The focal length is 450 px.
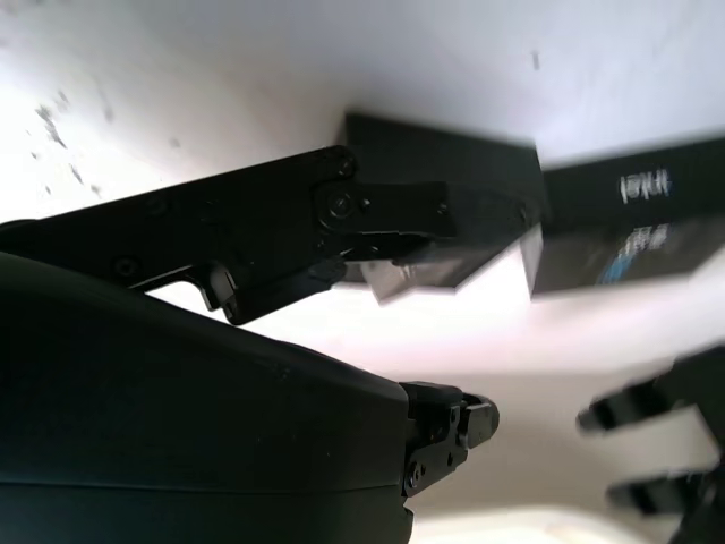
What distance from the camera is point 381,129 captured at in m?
0.172

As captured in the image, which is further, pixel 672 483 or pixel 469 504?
pixel 469 504

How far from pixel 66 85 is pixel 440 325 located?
394mm

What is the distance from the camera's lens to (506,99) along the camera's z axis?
0.558 feet

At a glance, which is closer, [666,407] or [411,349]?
[666,407]

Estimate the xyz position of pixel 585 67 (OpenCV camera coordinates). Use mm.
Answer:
(76, -74, 158)

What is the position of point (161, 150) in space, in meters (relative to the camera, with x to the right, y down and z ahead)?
(-0.089, -0.052, 0.186)

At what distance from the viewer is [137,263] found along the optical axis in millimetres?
71

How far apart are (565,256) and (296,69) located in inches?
5.84

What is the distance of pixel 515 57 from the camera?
0.153 m

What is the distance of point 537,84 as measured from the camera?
16.4cm

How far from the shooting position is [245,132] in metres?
0.180

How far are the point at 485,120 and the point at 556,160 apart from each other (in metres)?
0.047

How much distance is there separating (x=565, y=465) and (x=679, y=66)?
0.837 meters

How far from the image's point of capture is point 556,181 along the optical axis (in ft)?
0.674

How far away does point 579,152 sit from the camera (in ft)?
0.658

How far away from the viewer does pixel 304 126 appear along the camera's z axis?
17.8cm

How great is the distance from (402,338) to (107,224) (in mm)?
469

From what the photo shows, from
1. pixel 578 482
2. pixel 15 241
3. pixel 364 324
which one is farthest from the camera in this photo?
pixel 578 482

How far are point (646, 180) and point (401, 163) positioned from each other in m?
0.110

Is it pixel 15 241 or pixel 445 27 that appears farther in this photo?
pixel 445 27

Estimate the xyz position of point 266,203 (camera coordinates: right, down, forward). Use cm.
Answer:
(-2.0, -1.3, 8.3)

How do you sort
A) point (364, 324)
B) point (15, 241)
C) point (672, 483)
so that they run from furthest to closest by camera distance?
point (364, 324), point (672, 483), point (15, 241)
